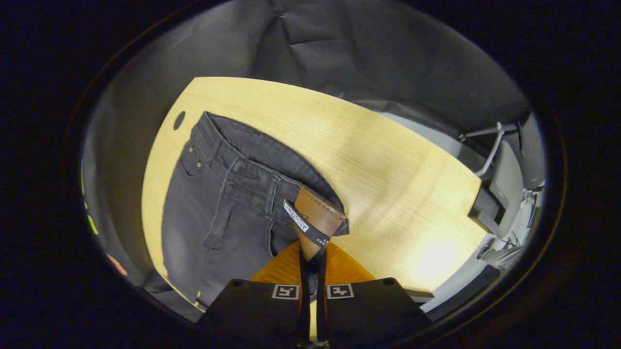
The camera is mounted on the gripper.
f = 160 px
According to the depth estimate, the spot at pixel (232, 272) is 15.5 cm from the camera.
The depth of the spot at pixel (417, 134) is 13.2 cm.
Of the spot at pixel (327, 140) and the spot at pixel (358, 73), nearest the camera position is the spot at pixel (327, 140).
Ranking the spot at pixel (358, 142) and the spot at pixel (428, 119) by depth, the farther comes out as the spot at pixel (428, 119).
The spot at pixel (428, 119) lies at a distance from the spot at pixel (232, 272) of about 111.2 cm.
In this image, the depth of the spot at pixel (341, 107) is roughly 15.5 cm.
